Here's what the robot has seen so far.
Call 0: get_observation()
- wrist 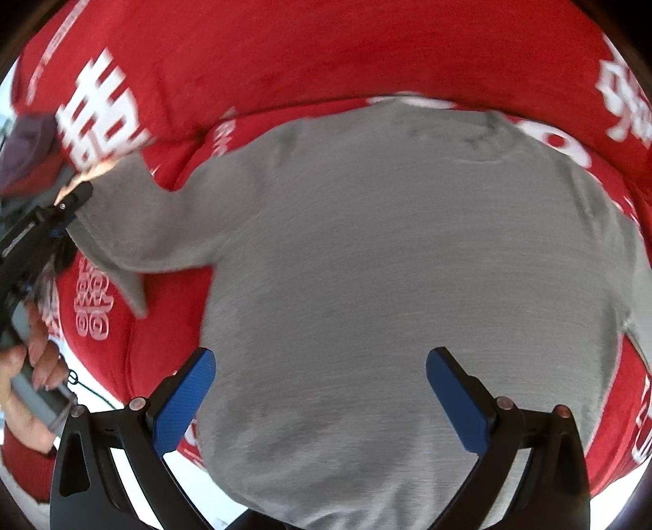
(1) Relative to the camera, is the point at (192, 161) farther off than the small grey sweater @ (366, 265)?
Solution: yes
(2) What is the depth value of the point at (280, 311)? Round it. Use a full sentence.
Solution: The distance from the camera to the point at (280, 311) is 21 cm.
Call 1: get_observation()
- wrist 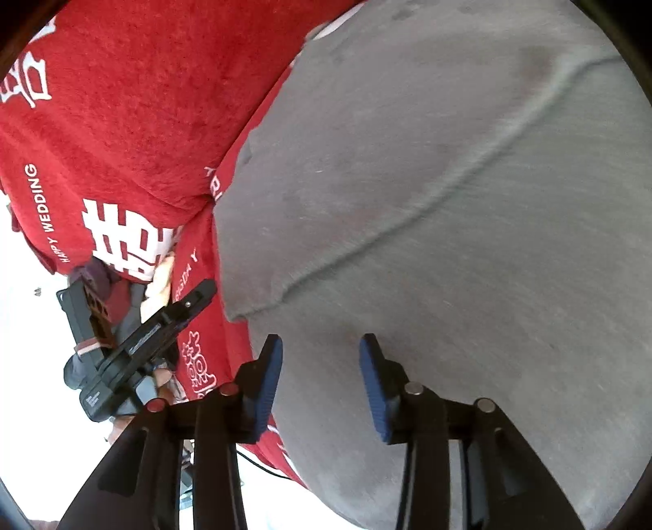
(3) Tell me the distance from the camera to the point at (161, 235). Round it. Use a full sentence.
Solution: The point at (161, 235) lies at roughly 49 cm from the camera.
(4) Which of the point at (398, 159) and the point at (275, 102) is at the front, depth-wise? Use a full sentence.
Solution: Of the point at (275, 102) and the point at (398, 159), the one nearer the lens is the point at (398, 159).
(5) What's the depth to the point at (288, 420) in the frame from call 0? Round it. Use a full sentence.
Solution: The point at (288, 420) in the frame from call 0 sits 19 cm from the camera.
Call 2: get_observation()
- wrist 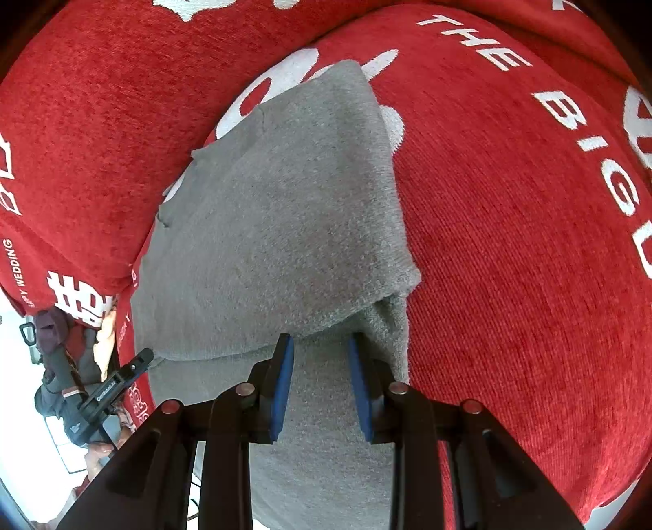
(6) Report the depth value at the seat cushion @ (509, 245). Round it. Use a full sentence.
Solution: The seat cushion @ (509, 245) appears at a camera distance of 9 cm.
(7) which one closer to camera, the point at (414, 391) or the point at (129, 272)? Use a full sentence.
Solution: The nearer to the camera, of the point at (414, 391) and the point at (129, 272), is the point at (414, 391).
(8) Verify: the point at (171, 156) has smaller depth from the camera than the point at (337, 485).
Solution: no
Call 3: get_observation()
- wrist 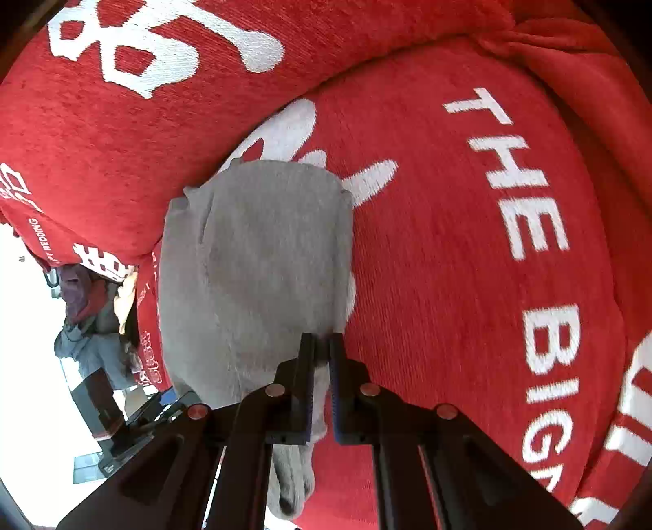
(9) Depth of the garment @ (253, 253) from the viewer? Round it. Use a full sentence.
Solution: The estimated depth of the garment @ (253, 253) from the camera is 15 cm.
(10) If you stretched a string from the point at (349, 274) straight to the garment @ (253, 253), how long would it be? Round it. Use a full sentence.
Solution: The direct distance between the point at (349, 274) and the garment @ (253, 253) works out to 6 cm.
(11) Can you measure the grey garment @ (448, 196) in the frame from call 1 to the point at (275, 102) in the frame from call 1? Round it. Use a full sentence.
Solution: The straight-line distance between the grey garment @ (448, 196) in the frame from call 1 and the point at (275, 102) in the frame from call 1 is 22 cm.
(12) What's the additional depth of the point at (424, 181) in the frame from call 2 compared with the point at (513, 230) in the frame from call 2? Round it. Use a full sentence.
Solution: The depth of the point at (424, 181) in the frame from call 2 exceeds that of the point at (513, 230) in the frame from call 2 by 3 cm.
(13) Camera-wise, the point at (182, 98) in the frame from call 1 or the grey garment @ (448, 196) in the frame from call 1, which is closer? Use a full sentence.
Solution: Comparing the point at (182, 98) in the frame from call 1 and the grey garment @ (448, 196) in the frame from call 1, the smaller distance from the camera belongs to the grey garment @ (448, 196) in the frame from call 1.
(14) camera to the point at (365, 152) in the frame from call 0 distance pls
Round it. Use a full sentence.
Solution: The point at (365, 152) in the frame from call 0 appears at a camera distance of 23 cm.
